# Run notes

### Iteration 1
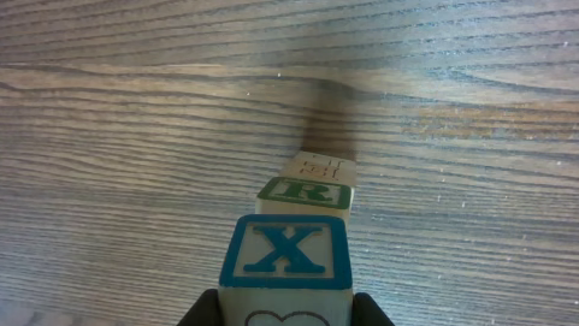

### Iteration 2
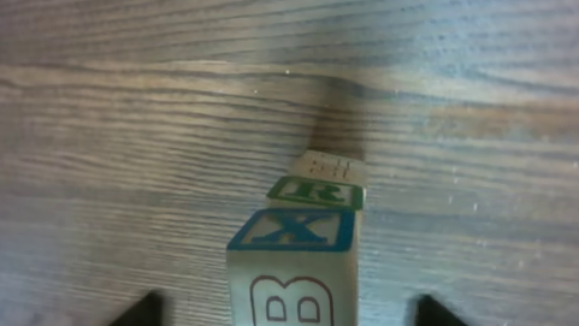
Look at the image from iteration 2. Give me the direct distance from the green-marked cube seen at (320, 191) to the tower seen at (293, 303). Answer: Around 50 mm
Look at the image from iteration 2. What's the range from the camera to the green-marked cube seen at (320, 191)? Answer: Around 132 mm
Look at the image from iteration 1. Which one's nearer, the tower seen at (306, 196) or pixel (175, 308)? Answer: The tower seen at (306, 196)
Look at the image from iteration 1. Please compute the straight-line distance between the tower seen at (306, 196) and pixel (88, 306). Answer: Around 205 mm
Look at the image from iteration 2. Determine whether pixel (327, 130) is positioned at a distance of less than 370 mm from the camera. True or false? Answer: True
